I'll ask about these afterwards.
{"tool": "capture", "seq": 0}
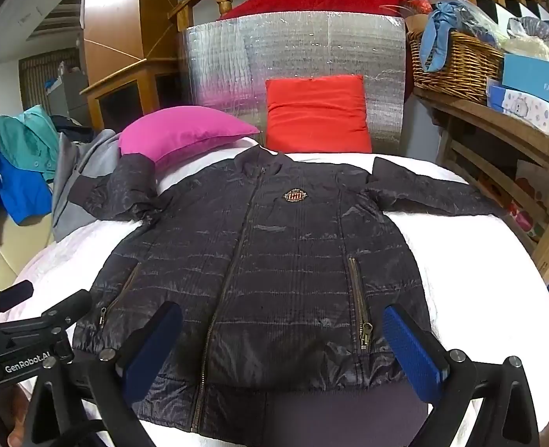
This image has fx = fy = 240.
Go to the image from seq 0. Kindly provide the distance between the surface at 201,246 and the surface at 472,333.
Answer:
43.9 cm
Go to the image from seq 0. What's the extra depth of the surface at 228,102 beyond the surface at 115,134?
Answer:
29.4 cm
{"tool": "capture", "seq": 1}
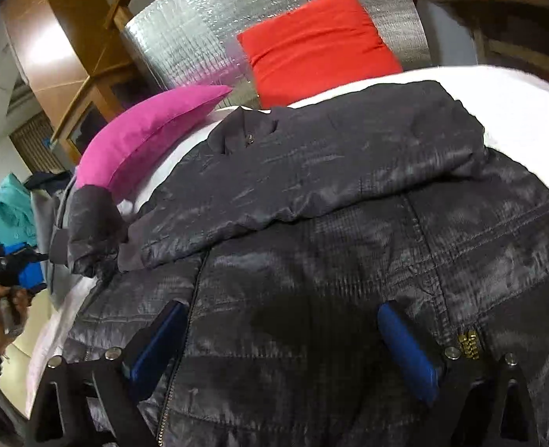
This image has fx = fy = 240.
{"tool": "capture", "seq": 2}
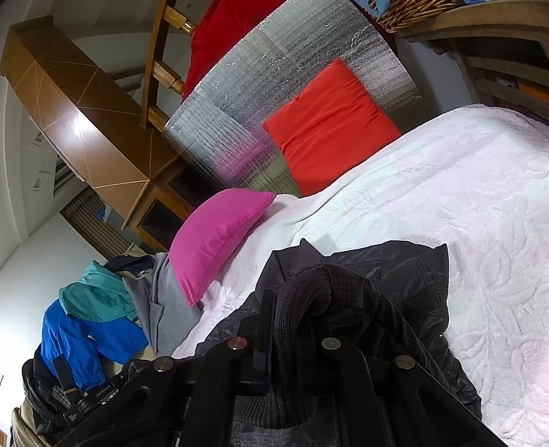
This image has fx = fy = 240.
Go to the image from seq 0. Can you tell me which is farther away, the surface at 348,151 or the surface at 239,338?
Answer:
the surface at 348,151
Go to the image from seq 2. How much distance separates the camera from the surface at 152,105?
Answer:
102.0 cm
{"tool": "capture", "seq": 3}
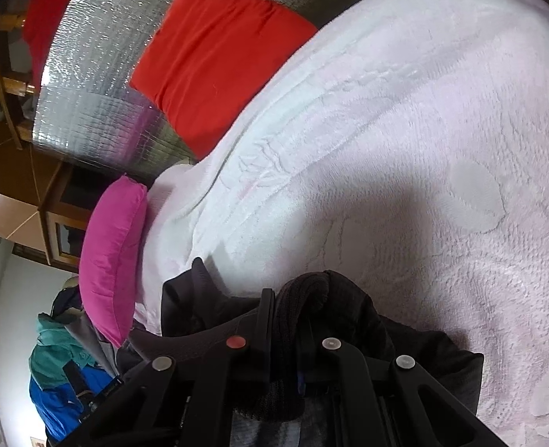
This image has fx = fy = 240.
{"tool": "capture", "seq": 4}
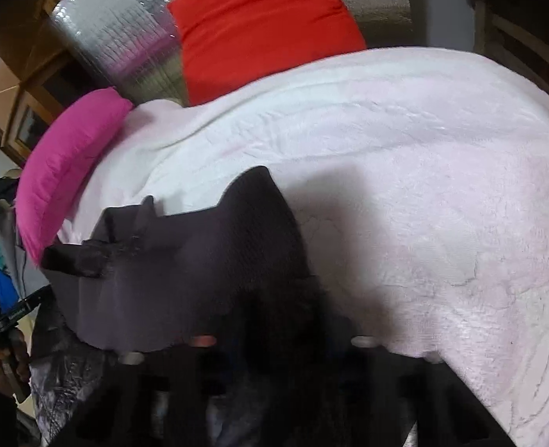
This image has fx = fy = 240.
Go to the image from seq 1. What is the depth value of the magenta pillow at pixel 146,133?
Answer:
37.2 cm
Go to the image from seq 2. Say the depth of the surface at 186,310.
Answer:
76.1 cm
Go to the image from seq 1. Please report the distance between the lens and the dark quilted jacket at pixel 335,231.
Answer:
13.9 cm
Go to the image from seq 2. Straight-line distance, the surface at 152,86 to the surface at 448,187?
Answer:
125.4 cm
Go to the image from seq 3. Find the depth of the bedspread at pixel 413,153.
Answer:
14.3 cm
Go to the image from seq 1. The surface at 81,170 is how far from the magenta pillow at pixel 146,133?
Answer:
17.0 cm
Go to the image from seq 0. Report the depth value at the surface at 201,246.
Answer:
38.8 cm
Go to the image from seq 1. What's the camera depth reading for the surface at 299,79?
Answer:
53.8 cm
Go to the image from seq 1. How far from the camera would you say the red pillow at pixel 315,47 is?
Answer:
51.3 cm
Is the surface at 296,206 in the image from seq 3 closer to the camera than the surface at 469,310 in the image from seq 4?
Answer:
no
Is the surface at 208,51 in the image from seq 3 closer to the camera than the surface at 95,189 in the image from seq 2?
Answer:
yes
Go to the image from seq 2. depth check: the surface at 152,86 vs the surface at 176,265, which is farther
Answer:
the surface at 152,86
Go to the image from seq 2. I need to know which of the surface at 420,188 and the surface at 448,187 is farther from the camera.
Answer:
the surface at 420,188
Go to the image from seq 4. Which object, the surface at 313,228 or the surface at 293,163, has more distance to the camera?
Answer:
the surface at 293,163
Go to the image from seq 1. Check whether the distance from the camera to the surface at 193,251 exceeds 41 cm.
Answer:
no
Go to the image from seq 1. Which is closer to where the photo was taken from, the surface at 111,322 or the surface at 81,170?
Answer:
the surface at 111,322
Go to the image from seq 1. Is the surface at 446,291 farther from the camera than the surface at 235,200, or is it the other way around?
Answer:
the surface at 235,200
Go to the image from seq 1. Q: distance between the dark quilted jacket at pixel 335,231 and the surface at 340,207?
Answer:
1.6 cm
